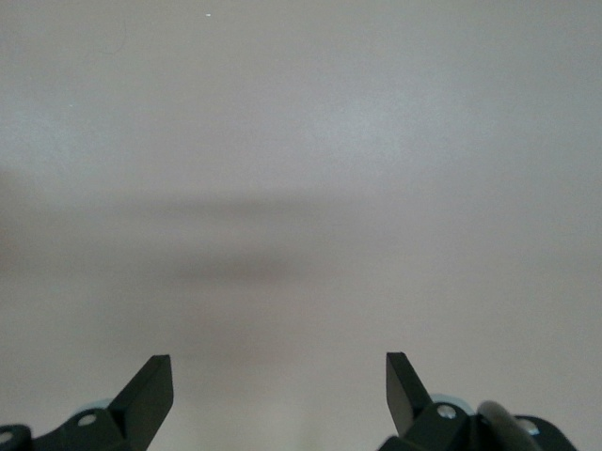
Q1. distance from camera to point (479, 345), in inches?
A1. 22.7 inches

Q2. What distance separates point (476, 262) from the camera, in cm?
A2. 55.3 centimeters

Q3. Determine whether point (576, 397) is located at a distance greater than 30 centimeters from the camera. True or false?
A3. true

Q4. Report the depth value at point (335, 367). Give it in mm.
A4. 594 millimeters

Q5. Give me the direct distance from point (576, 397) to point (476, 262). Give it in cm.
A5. 29.0 centimeters

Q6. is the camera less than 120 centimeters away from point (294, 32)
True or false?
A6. true

